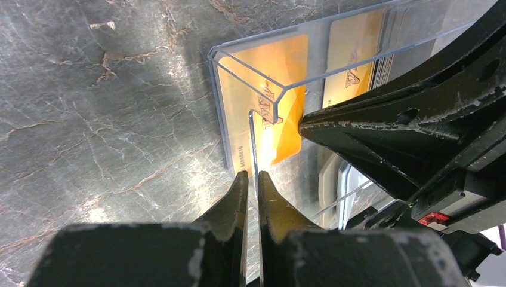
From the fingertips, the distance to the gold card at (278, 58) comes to 0.069 meters.
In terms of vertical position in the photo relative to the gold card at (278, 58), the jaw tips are further down.
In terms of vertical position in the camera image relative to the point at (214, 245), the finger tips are further up.
